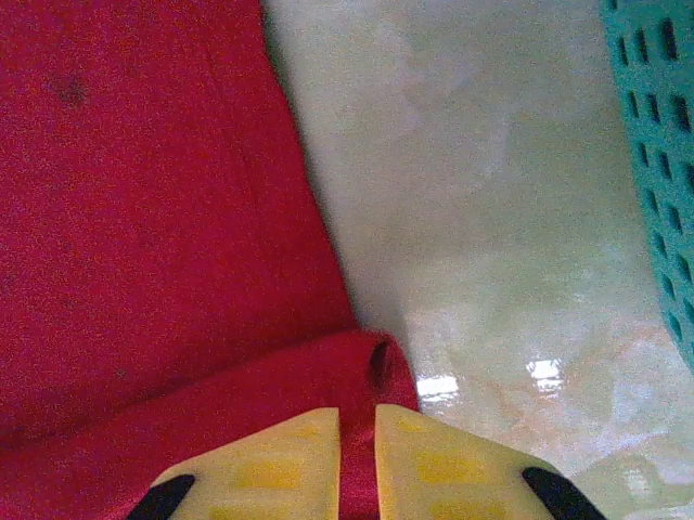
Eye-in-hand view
[request] Would you say the spot at pixel (211,125) sits under 5.2 cm away from the camera? Answer yes or no.
[reply] no
[request] Would you say the spot at pixel (103,244) sits under 8 cm away from the camera? Answer yes or no.
[reply] no
[request] Would you say the spot at pixel (357,462) sits under 30 cm away from the camera? Answer yes or no.
[reply] yes
[request] Would you say the spot at pixel (402,20) sits under 24 cm away from the camera? Answer yes or no.
[reply] yes
[request] Would you say the spot at pixel (209,249) sits under 6.1 cm away from the camera? Answer yes or no.
[reply] no
[request] Would you say the spot at pixel (112,484) sits under 6 cm away from the camera? Answer yes or no.
[reply] no
[request] Work out how far the spot at pixel (129,441) is from the camera's viewpoint. Answer in cm. No need to be exact.
[reply] ~14 cm
[request] how far away is the spot at pixel (402,20) from the spot at pixel (209,249)
Answer in cm. No need to be exact.
[reply] ~8 cm
